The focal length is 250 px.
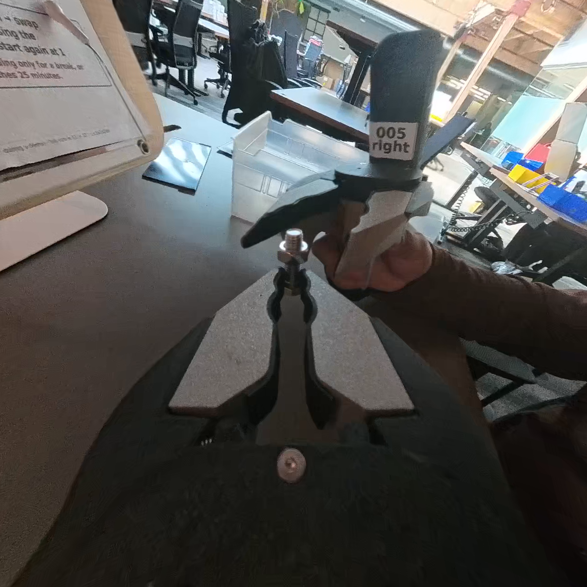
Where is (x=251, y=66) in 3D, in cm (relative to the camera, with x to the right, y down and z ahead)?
(-27.5, -147.7, 160.2)

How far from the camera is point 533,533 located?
0.238m

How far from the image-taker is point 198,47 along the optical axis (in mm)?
4604

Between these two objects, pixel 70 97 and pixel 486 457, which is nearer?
pixel 486 457

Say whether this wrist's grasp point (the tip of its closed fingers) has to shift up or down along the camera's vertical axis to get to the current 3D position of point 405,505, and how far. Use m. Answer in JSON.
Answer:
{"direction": "down", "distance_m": 0.053}

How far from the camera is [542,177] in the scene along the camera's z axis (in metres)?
1.893

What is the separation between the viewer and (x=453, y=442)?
0.189ft

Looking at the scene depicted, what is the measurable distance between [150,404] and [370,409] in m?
0.058

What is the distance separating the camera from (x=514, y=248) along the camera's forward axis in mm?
2402

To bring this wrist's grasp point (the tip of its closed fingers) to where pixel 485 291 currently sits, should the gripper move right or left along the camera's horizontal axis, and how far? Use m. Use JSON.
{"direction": "right", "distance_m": 0.221}

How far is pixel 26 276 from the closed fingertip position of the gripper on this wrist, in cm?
22.3

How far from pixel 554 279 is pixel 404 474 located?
8.099 ft

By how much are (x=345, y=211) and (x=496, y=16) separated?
7.991 metres

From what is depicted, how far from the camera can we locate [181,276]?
0.827 ft

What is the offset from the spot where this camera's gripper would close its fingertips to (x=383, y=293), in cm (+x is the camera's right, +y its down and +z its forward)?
(11.4, 1.6, 16.0)

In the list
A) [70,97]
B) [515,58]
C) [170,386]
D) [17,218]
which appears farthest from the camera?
[515,58]

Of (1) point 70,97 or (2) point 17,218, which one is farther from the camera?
(2) point 17,218

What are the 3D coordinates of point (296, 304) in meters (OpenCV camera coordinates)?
(0.004, 0.012, 0.278)

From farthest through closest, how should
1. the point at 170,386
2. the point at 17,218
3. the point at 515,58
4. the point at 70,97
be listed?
1. the point at 515,58
2. the point at 17,218
3. the point at 70,97
4. the point at 170,386

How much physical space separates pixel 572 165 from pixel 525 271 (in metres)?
1.035

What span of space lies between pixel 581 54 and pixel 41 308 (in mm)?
7327

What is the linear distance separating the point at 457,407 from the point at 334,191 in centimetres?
16.4

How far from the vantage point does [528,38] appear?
475.1cm

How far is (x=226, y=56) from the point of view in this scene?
357.9 cm

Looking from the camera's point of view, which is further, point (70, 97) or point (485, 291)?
point (485, 291)

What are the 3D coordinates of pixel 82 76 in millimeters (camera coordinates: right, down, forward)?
(-164, -169, 192)

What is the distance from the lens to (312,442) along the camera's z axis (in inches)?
7.27
